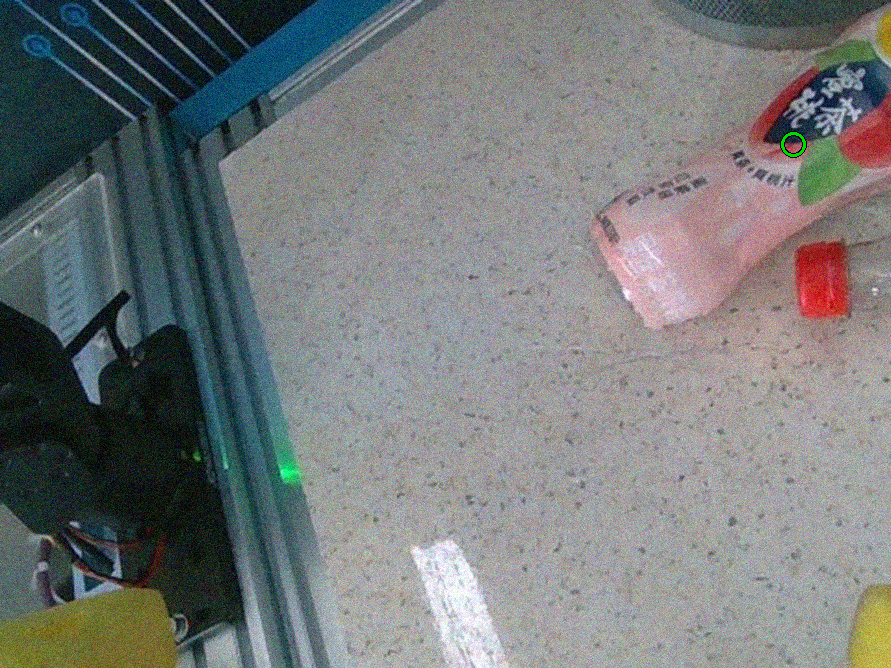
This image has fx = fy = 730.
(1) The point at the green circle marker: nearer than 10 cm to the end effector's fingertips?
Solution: No
